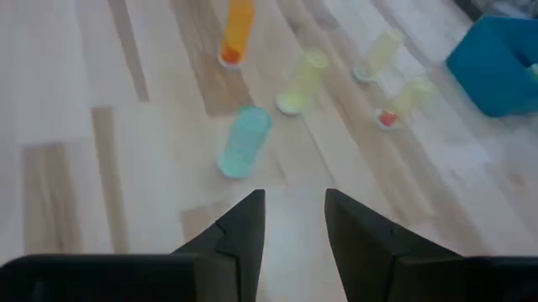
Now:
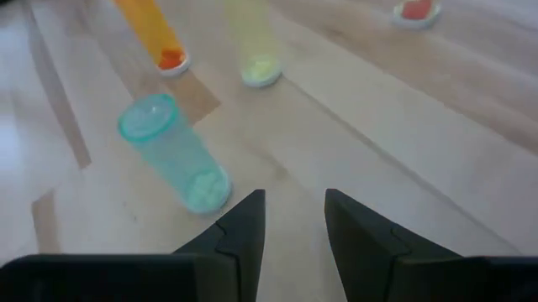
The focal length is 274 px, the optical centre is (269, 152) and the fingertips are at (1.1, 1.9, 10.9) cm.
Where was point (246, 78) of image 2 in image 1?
[279, 102]
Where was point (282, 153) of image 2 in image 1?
[285, 163]
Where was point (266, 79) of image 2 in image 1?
[291, 111]
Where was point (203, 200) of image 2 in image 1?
[235, 170]
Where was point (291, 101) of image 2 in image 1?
[300, 133]
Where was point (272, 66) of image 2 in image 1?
[297, 105]
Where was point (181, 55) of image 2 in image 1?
[239, 59]
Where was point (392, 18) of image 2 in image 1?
[372, 115]
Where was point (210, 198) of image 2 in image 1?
[238, 170]
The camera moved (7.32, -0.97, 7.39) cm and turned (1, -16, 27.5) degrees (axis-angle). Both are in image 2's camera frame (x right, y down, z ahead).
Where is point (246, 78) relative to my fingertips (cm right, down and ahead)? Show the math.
Match in image 1: (279, 102)
Lens distortion: small
Without the rotation = (279, 102) rotated by (-1, 16, -27.5) degrees = (331, 88)
Disparity in x = 331 - 246 = 85 px
Pixels from centre = 331 - 269 = 62 px
Depth = (focal length * move right - pixels from centre * move ahead) / disparity = (274 * 7.32 - 62 * 7.39) / 85 = (2005.68 - 458.18) / 85 = 1547.5 / 85 = 18.2 cm
Right of the camera = (x - centre x) * depth / focal length = (246 - 269) * 18.2 / 274 = -1.5 cm
Down from the camera = (y - centre y) * depth / focal length = (78 - 152) * 18.2 / 274 = -4.9 cm
Offset = (right, down, depth) - fingertips = (-1.5, -4.9, 18.2) - (1.1, 1.9, 10.9) = (-2.6, -6.8, 7.3) cm
Between the fingers? no
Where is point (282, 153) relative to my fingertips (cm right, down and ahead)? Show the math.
Match in image 1: (285, 163)
Lens distortion: small
Without the rotation = (285, 163) rotated by (-1, 16, -27.5) degrees = (367, 140)
Disparity in x = 367 - 282 = 85 px
Pixels from centre = 367 - 269 = 98 px
Depth = (focal length * move right - pixels from centre * move ahead) / disparity = (274 * 7.32 - 98 * 7.39) / 85 = (2005.68 - 724.22) / 85 = 1281.46 / 85 = 15.1 cm
Right of the camera = (x - centre x) * depth / focal length = (282 - 269) * 15.1 / 274 = 0.7 cm
Down from the camera = (y - centre y) * depth / focal length = (153 - 152) * 15.1 / 274 = 0.1 cm
Offset = (right, down, depth) - fingertips = (0.7, 0.1, 15.1) - (1.1, 1.9, 10.9) = (-0.4, -1.8, 4.2) cm
Between the fingers? no
